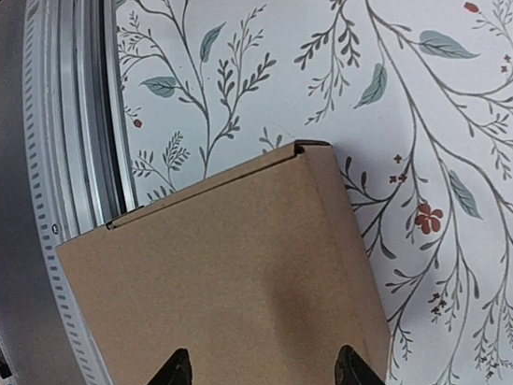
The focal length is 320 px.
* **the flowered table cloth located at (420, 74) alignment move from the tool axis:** 3.2 inches to the right, 3.4 inches up.
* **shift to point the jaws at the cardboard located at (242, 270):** 0.3 inches to the left, 0.5 inches up.
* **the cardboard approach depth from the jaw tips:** 1.3 inches.
